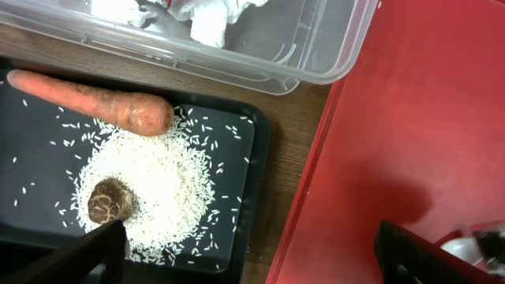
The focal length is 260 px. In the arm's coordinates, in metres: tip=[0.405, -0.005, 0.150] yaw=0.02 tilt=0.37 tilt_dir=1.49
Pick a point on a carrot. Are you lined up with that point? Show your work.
Carrot: pixel (139, 111)
Spot straight below the gripper: (245, 163)
Offset right in the image ≈ -0.085 m
Offset up in the image ≈ 0.048 m
Image right, in the arm's axes = (cos(yaw), sin(yaw)) = (cos(0.02), sin(0.02)) = (1.000, 0.020)
Image up, in the arm's axes = (-sin(yaw), cos(yaw)) = (-0.020, 1.000)
Move = offset right × image right + offset up × image up = -0.085 × (1.000, 0.020) + 0.048 × (-0.020, 1.000) = (-0.086, 0.046) m
New position = tip + move = (0.405, -0.005) + (-0.086, 0.046) = (0.319, 0.041) m
Distance to move = √((-0.086)² + 0.046²) = 0.098 m
Lined up (within 0.02 m)? 0.098 ≥ 0.02, so no
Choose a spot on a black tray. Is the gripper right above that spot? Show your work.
Black tray: pixel (34, 233)
Spot straight below the gripper: (245, 163)
Offset right in the image ≈ -0.205 m
Offset up in the image ≈ -0.071 m
Image right, in the arm's axes = (cos(yaw), sin(yaw)) = (cos(0.02), sin(0.02)) = (1.000, 0.020)
Image up, in the arm's axes = (-sin(yaw), cos(yaw)) = (-0.020, 1.000)
Move = offset right × image right + offset up × image up = -0.205 × (1.000, 0.020) + (-0.071) × (-0.020, 1.000) = (-0.204, -0.075) m
New position = tip + move = (0.405, -0.005) + (-0.204, -0.075) = (0.201, -0.080) m
Distance to move = √((-0.204)² + (-0.075)²) = 0.217 m
Lined up (within 0.02 m)? 0.217 ≥ 0.02, so no
